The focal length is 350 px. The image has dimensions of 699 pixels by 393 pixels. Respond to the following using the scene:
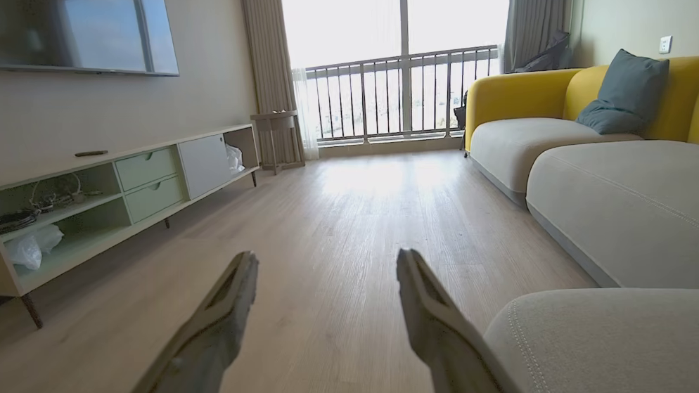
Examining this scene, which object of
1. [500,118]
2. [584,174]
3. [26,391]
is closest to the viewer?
[26,391]

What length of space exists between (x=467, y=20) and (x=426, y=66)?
498 millimetres

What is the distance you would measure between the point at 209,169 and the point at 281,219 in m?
0.508

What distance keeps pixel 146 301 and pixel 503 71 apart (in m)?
3.064

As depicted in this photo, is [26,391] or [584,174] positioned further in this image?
[584,174]

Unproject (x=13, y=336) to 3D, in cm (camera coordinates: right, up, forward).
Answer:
(-109.9, -45.9, 102.3)

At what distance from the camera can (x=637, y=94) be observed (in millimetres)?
1447

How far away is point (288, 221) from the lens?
1.808 m

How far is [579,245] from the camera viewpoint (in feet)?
3.492

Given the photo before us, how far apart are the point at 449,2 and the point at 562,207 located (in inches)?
102.79

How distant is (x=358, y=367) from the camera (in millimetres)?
814

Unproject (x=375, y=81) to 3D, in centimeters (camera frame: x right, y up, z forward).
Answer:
(24.6, 108.8, 336.8)

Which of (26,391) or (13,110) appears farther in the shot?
(13,110)

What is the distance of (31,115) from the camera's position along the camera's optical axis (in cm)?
129.7

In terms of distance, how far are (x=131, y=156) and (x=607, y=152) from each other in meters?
1.760

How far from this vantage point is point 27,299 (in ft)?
3.338

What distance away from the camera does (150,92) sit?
1.941m

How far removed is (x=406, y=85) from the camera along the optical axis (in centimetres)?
333.8

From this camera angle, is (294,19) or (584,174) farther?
(294,19)

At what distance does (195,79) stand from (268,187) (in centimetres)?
90.4

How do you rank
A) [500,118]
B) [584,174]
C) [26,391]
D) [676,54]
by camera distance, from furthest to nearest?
1. [500,118]
2. [676,54]
3. [584,174]
4. [26,391]

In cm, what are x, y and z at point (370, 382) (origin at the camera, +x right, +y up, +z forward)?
(4.7, -41.6, 77.1)

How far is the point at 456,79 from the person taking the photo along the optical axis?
3.258 metres
